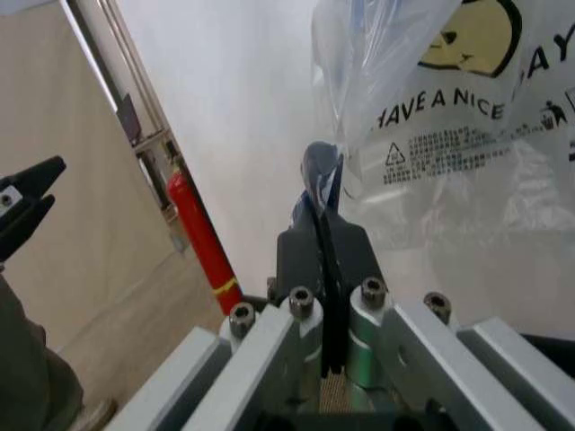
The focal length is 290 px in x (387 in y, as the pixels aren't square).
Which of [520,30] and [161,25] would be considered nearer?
[520,30]

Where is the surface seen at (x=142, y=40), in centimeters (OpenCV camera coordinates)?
(-39.4, -36.8, 80.3)

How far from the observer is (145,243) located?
2.011 meters

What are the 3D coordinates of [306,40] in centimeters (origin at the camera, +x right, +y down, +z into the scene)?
(3.8, -22.3, 48.7)

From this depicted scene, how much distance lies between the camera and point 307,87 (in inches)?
20.50

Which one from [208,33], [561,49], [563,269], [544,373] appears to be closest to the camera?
[544,373]

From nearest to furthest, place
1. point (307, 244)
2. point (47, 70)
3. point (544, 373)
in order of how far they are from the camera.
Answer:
point (544, 373), point (307, 244), point (47, 70)

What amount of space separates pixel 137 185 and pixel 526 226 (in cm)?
211.1

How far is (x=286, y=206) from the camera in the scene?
2.247 ft

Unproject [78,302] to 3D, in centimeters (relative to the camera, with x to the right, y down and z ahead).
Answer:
(-122.3, 37.8, 171.5)

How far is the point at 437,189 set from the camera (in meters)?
0.438

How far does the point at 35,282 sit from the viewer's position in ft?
5.199

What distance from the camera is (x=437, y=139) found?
0.409m

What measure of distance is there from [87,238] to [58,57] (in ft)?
2.741

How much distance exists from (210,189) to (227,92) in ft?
0.916

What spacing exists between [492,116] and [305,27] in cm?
29.1

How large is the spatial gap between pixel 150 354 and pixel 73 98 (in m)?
1.388

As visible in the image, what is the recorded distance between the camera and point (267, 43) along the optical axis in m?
0.543

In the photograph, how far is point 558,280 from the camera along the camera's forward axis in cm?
39.2

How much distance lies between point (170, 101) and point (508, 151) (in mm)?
793

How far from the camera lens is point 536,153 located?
13.92 inches

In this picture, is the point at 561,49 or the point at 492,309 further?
the point at 492,309

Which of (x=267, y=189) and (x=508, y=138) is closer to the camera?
(x=508, y=138)
